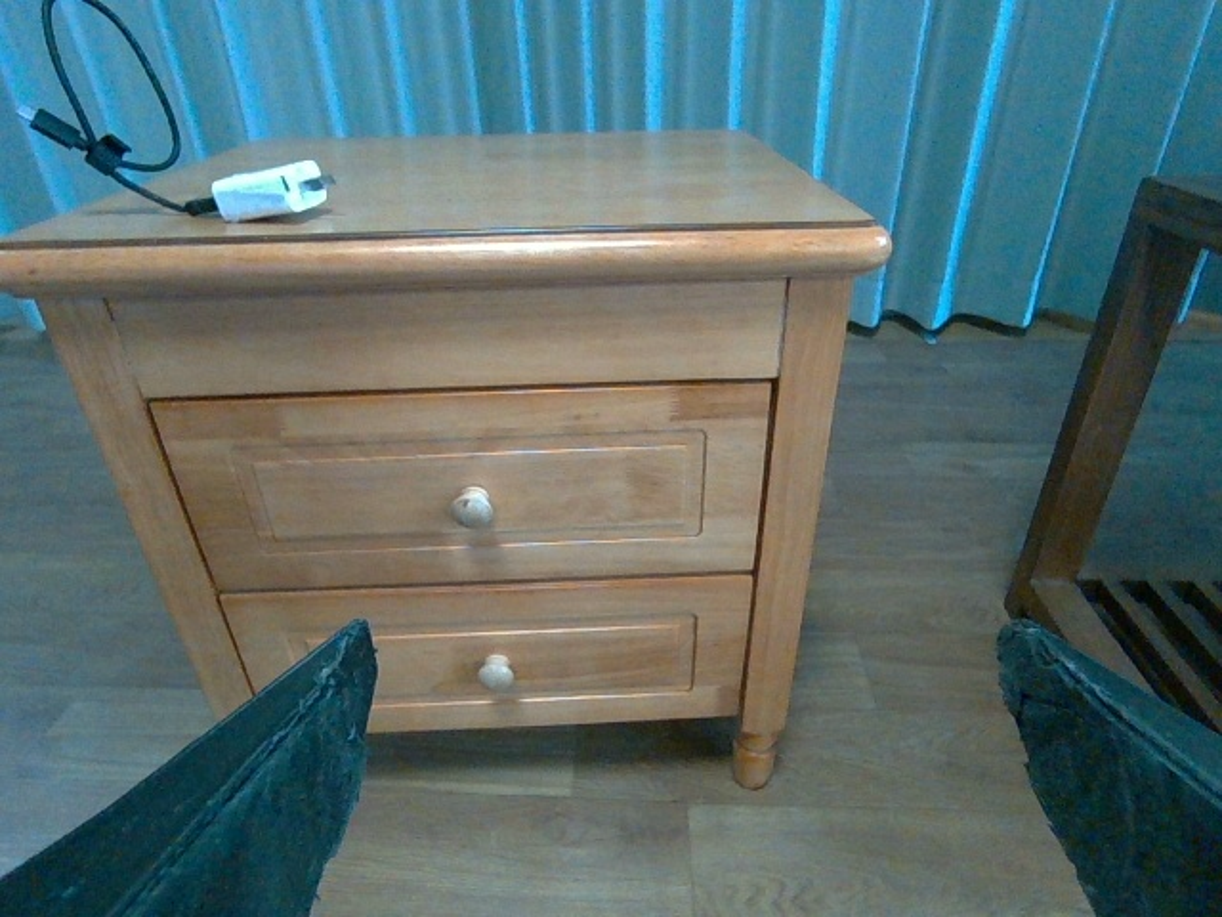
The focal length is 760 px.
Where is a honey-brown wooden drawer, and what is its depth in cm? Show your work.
Location: (631, 333)
Endpoints: (124, 348), (780, 330)
Size in pixels = √((780 - 124)² + (348 - 330)²) = 656 px
Physical size ≈ 36.7 cm
Depth = focal length · physical size / size in pixels = 760 · 36.7 / 656 = 42.5 cm
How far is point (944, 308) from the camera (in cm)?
165.9
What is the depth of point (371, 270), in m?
0.390
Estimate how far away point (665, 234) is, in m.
0.397
